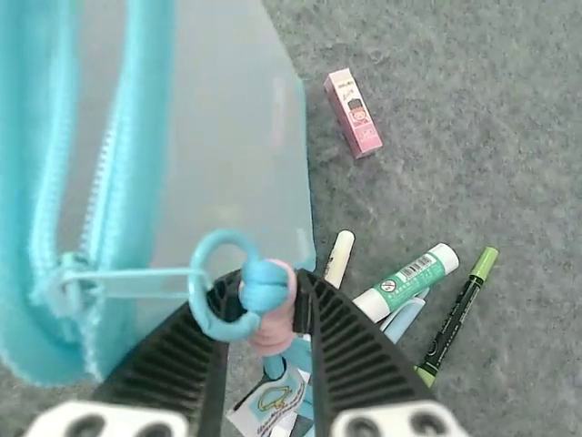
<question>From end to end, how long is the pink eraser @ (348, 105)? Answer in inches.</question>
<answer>Approx. 2.4 in.</answer>
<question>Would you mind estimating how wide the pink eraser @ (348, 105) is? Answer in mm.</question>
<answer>Approx. 21 mm.</answer>
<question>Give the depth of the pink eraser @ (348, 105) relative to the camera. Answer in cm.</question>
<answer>Approx. 27.7 cm.</answer>
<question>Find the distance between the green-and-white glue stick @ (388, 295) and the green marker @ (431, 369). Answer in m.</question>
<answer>Approx. 0.059 m.</answer>
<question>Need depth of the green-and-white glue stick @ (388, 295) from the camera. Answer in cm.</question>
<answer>Approx. 26.1 cm.</answer>
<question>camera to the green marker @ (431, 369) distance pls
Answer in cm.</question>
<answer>Approx. 27.0 cm.</answer>
